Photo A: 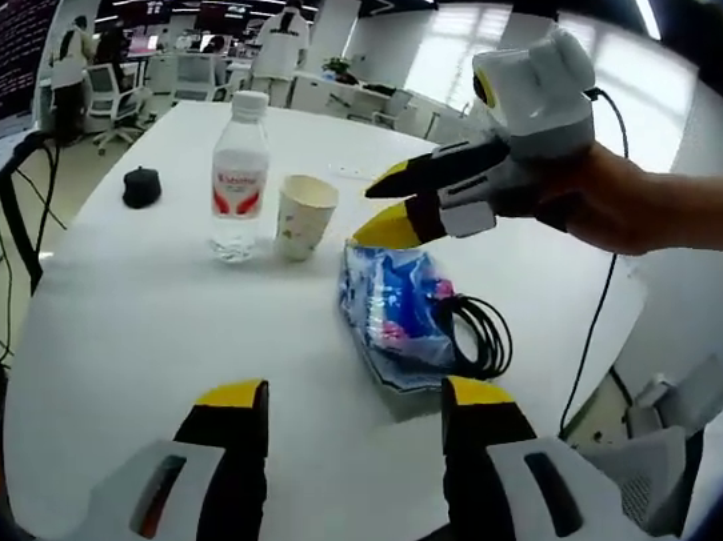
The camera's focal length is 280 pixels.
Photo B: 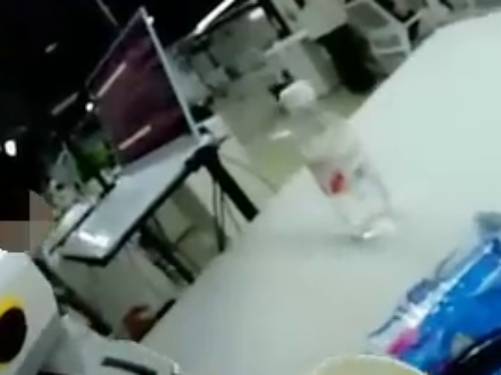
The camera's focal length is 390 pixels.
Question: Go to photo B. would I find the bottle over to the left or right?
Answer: right

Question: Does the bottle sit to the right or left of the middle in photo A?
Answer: left

